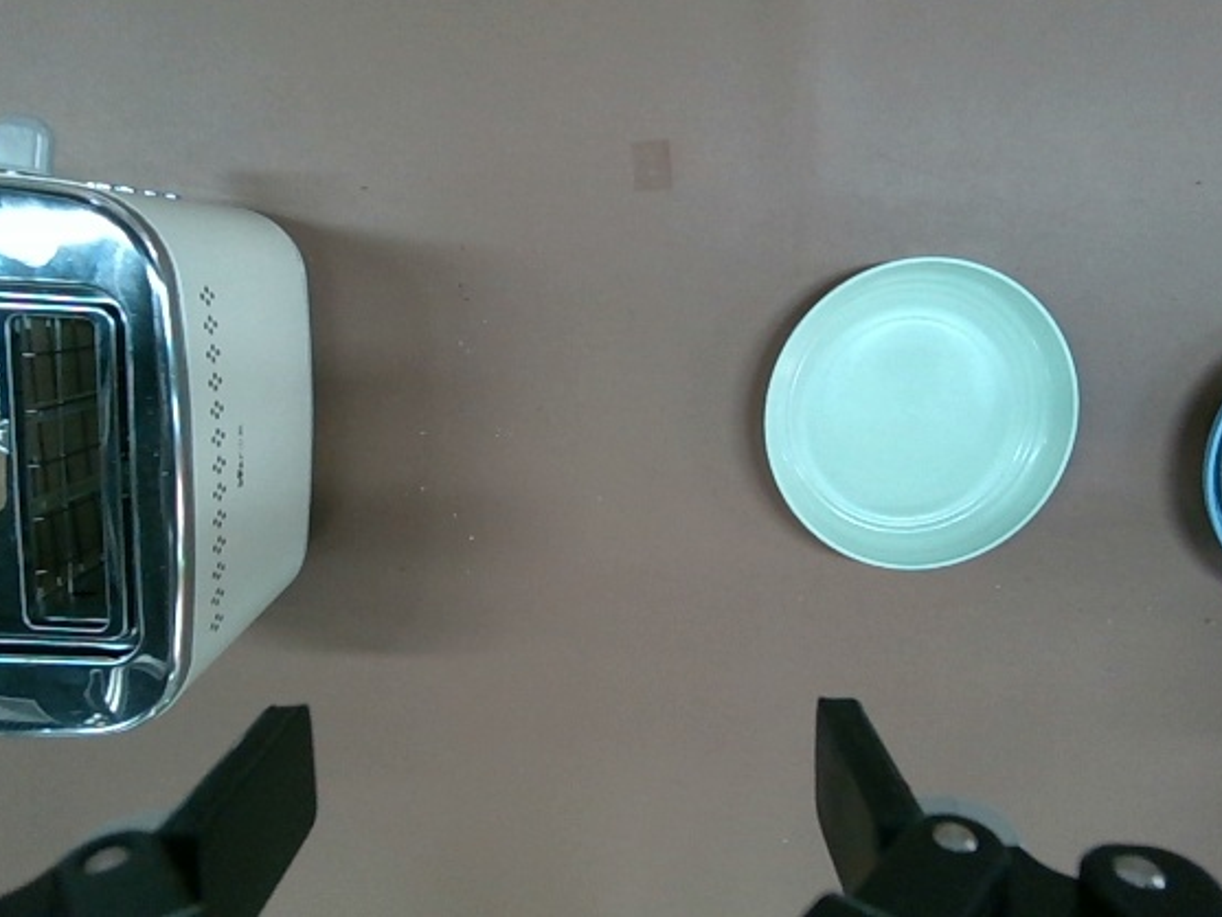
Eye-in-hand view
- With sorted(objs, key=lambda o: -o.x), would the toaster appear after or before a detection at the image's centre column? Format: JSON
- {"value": "after"}
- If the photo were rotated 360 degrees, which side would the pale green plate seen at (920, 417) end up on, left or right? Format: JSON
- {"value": "right"}
